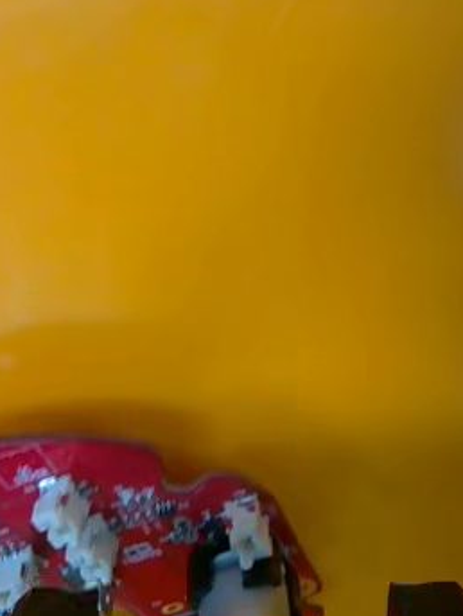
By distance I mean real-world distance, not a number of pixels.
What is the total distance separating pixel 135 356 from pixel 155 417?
13 mm

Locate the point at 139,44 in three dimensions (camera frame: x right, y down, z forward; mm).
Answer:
(-13, -38, 101)

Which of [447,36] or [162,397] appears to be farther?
[162,397]

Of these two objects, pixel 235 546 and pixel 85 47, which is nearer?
pixel 85 47

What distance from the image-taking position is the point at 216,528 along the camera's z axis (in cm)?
13.3

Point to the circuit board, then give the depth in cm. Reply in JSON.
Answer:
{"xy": [9, 528], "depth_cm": 12.9}

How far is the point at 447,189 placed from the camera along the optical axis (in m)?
0.11

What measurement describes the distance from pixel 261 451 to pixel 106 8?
0.08 m

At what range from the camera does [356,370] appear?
12.4cm

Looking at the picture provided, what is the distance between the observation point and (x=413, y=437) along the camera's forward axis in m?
0.13

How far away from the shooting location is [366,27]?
99 mm

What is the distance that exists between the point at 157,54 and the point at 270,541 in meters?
0.09

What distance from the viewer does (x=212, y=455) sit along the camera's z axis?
13.3 cm

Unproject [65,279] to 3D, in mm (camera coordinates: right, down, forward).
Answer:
(-27, -5, 117)

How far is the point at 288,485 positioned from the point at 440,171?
0.07 meters

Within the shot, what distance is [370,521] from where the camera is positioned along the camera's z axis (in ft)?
0.46

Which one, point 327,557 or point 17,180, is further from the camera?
point 327,557

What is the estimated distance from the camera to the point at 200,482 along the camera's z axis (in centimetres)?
12.9
